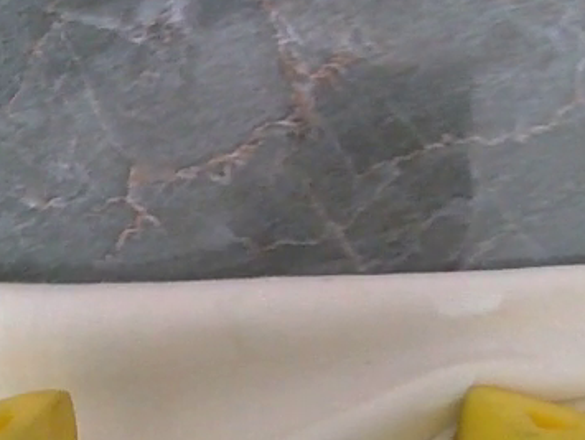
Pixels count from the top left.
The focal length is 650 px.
Point column 401, row 348 is at a depth of 10 centimetres.
The photo places point column 208, row 294 at a depth of 10 centimetres.
From the viewpoint of this photo, point column 529, row 175 is 9 centimetres away.
Along the camera's viewing axis, point column 388, row 224 is 10 centimetres out.
From the look of it, point column 234, row 411 is 10 centimetres from the camera.
Along the camera's viewing axis, point column 430, row 155 is 10 centimetres out.
From the lens, point column 129, row 180 is about 10 centimetres away.
